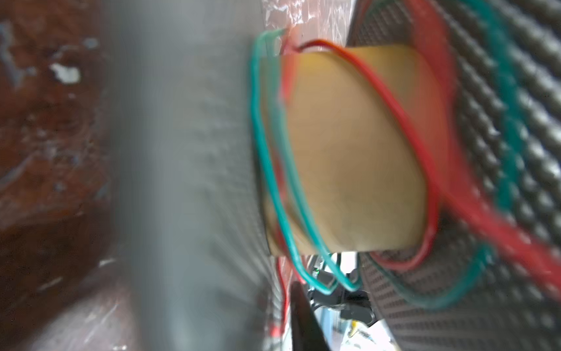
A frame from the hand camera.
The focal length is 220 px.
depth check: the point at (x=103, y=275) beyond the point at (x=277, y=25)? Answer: No
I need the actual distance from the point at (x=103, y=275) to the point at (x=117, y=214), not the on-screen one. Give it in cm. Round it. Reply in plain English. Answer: The distance is about 2 centimeters.
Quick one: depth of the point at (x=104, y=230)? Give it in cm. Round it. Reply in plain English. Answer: 8 centimeters, roughly.
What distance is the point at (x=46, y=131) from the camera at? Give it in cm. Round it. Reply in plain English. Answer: Approximately 6 centimeters.
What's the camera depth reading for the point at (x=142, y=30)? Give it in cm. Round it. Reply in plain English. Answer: Roughly 8 centimeters from the viewpoint.
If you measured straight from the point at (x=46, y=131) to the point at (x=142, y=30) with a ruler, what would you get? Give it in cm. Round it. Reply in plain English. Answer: I get 5 centimeters.
